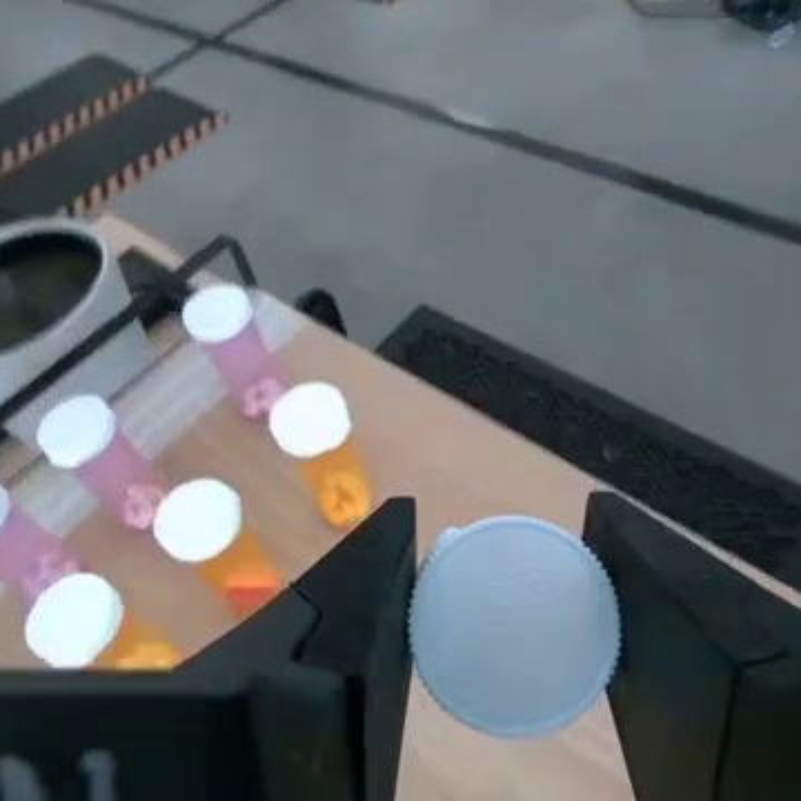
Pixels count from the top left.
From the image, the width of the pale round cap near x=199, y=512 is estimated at 0.027 meters.
